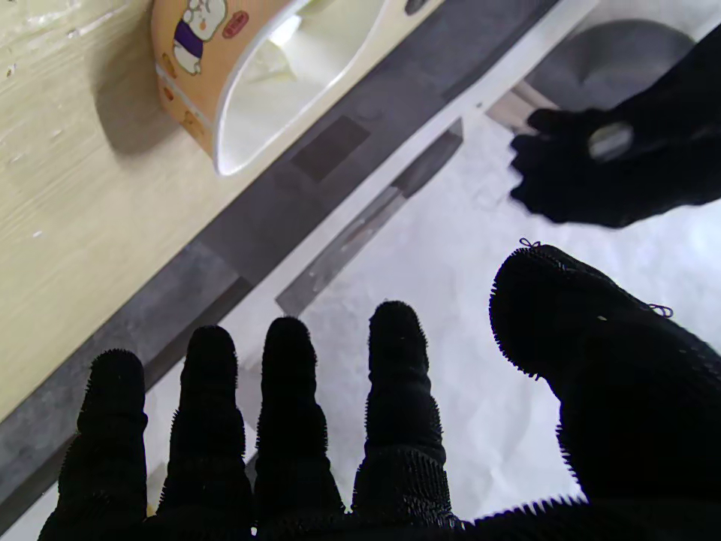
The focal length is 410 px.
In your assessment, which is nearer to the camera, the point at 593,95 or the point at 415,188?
the point at 415,188

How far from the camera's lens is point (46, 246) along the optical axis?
0.750 feet

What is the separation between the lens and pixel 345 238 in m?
0.550

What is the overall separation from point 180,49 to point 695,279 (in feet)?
2.509

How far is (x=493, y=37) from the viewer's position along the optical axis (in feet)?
2.590

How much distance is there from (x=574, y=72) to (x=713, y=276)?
42.0 centimetres

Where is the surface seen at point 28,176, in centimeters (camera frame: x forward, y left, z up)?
(17.8, 15.9, 4.6)

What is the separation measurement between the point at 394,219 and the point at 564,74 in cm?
49.3

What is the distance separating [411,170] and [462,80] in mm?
228

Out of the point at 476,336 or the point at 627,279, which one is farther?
the point at 627,279

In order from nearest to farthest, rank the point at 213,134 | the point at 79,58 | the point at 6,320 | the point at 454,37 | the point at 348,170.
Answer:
the point at 79,58 < the point at 213,134 < the point at 6,320 < the point at 348,170 < the point at 454,37

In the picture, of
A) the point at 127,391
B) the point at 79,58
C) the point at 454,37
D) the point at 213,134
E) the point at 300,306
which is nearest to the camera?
the point at 127,391

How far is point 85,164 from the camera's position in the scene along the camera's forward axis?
0.688 ft

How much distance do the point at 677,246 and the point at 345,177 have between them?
52.2cm

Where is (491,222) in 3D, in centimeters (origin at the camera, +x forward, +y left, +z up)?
(62.5, -18.6, 7.0)

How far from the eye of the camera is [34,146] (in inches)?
6.67

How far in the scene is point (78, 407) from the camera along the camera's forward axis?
37.9 cm

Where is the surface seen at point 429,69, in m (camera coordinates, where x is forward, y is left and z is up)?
(0.710, -0.113, 0.337)

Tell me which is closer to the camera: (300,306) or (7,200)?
(7,200)

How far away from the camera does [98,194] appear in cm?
24.0

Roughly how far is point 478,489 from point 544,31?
0.816 meters

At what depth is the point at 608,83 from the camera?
31.94 inches

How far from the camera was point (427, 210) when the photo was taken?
0.602 metres
